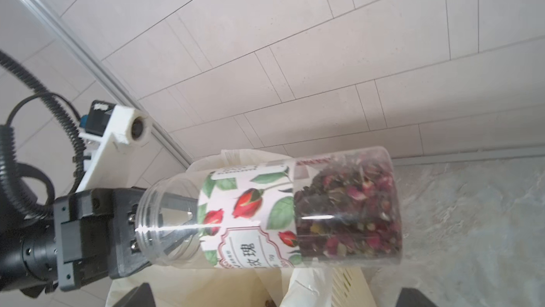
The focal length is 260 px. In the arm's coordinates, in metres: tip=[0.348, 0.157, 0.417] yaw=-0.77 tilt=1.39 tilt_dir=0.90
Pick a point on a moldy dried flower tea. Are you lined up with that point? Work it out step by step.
Moldy dried flower tea: pixel (348, 214)
Going straight down, the gripper lands: below the picture
Offset right in the picture ~ 0.030 m
Offset up in the picture ~ 0.041 m
Picture right, in the arm's axes = (cos(yaw), sin(yaw)) = (cos(-0.77), sin(-0.77)) = (0.718, -0.696)
Picture up, in the arm's axes = (-sin(yaw), cos(yaw)) = (0.696, 0.718)
Move = offset right * picture right + offset up * picture up = 0.030 * (0.718, -0.696) + 0.041 * (0.696, 0.718) = (0.050, 0.009) m
New position = tip + move = (0.348, 0.157) + (0.050, 0.009) = (0.398, 0.166) m
Distance to move = sqrt(0.050**2 + 0.009**2) = 0.051 m
Lined up (within 0.02 m)? 0.051 >= 0.02, so no
